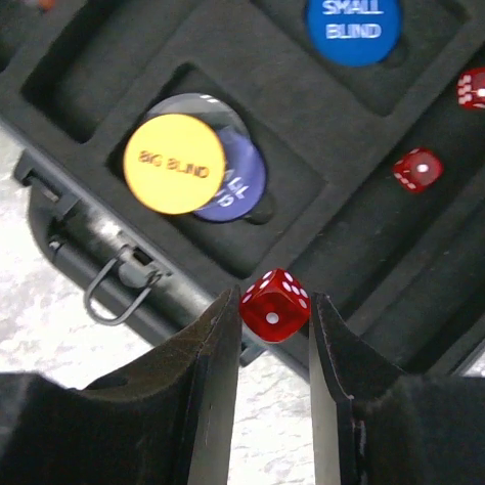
Q1. How much is the width of the die?
A1. roughly 0.022 m

Q2. If I'm looking through this camera, how far away is the case?
A2. roughly 0.213 m

